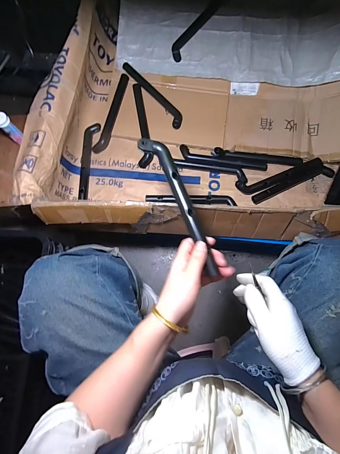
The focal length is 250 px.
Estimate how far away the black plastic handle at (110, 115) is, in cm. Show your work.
Edges: (128, 76), (97, 154)
True size ≈ 24.0 cm
Size in the image = √((128 - 97)² + (154 - 76)²) = 84 px
Distance from the camera = focal length × true size / size in the image = 250 × 24.0 / 84 = 71.4 cm
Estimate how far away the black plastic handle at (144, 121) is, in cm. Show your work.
Edges: (137, 83), (144, 169)
True size ≈ 24.6 cm
Size in the image = √((144 - 137)² + (169 - 83)²) = 86 px
Distance from the camera = focal length × true size / size in the image = 250 × 24.6 / 86 = 71.5 cm
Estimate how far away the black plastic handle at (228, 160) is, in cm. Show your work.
Edges: (180, 152), (266, 169)
True size ≈ 25.0 cm
Size in the image = √((266 - 180)² + (169 - 152)²) = 88 px
Distance from the camera = focal length × true size / size in the image = 250 × 25.0 / 88 = 71.0 cm
